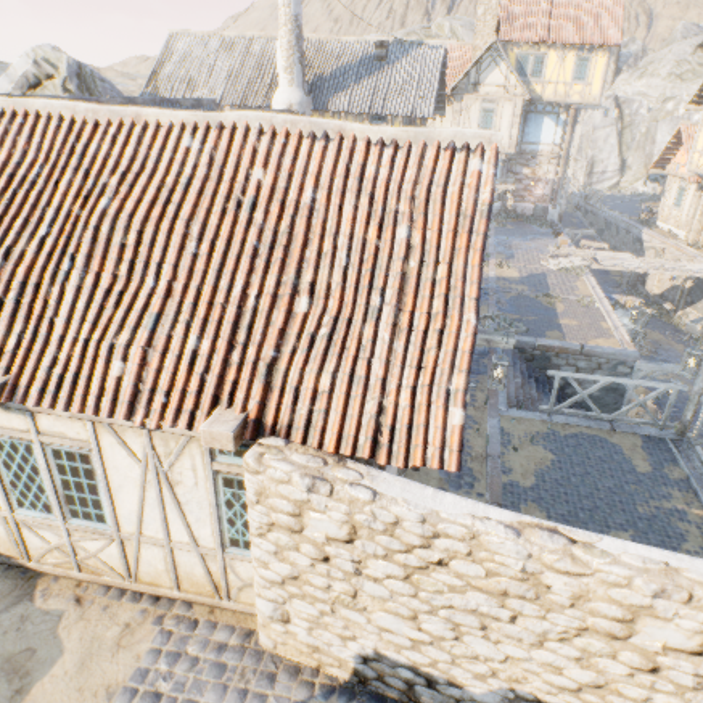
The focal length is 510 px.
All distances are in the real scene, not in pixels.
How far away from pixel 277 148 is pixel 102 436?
4255mm

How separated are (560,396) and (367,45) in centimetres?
1883

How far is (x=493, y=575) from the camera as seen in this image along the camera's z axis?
184 inches

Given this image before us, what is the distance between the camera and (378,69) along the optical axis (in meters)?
23.7

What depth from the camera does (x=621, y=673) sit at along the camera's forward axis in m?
4.49

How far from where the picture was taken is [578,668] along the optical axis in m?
4.69

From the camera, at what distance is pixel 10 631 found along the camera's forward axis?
686cm

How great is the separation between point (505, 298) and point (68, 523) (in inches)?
637

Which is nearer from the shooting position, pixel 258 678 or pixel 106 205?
pixel 258 678

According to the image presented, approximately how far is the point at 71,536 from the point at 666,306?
3062cm

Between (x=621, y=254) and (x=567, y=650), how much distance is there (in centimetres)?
2449

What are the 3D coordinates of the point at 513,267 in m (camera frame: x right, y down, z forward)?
(7.48, -3.78, 23.08)

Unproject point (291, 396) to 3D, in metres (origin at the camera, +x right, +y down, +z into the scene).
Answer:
(-0.63, 0.51, 5.75)

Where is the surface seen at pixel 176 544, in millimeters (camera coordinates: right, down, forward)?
(-2246, 2520, 6801)

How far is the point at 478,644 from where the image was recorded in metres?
5.10

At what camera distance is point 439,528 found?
15.3 ft

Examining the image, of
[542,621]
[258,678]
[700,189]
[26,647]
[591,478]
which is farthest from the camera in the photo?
[700,189]

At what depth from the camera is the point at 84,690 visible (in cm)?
615

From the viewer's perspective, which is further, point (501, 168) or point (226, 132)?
point (501, 168)

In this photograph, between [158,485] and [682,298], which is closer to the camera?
[158,485]

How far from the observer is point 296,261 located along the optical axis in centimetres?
636

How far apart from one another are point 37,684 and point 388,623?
426 centimetres

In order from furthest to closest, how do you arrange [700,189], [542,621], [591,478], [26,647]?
[700,189] > [591,478] > [26,647] > [542,621]
